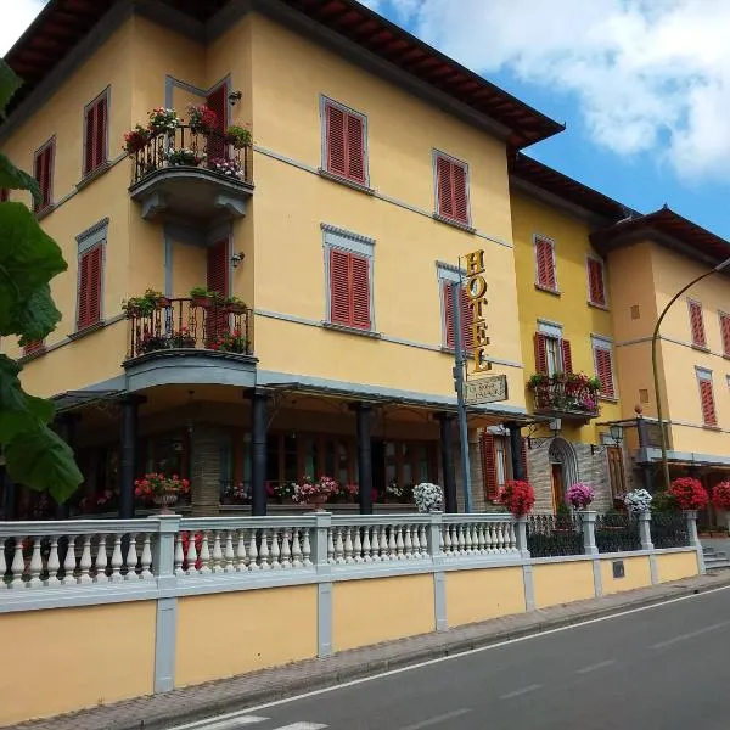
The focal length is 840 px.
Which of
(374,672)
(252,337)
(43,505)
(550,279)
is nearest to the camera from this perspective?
(374,672)

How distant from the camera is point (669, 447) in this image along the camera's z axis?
26.6 meters

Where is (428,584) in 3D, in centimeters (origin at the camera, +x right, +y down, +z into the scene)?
(100, 344, 1316)

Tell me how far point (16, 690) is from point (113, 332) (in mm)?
8663

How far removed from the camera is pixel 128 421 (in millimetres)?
15125

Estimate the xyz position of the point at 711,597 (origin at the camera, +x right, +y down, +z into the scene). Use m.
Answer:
(7.12, 4.79, 17.27)

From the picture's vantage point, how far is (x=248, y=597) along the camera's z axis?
10453mm

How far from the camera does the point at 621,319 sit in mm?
28062

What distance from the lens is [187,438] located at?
1627 centimetres

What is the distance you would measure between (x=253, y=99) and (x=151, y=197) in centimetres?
277

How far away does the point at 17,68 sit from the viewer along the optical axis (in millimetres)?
19031

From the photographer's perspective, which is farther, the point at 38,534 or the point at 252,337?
the point at 252,337

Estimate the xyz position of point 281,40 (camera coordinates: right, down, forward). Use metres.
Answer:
(-1.69, -6.56, 16.98)

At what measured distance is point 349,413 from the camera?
58.5 feet

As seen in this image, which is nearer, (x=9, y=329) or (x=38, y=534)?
(x=9, y=329)

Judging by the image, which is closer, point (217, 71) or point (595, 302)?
point (217, 71)

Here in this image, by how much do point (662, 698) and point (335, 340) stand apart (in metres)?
10.1

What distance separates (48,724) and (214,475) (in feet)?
26.7

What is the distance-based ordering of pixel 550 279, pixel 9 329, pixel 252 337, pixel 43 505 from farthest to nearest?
pixel 550 279, pixel 43 505, pixel 252 337, pixel 9 329

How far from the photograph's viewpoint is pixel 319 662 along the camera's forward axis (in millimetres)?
10773

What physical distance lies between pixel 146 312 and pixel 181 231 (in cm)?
241

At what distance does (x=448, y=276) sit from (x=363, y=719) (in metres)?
13.3

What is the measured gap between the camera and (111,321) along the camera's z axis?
1585cm
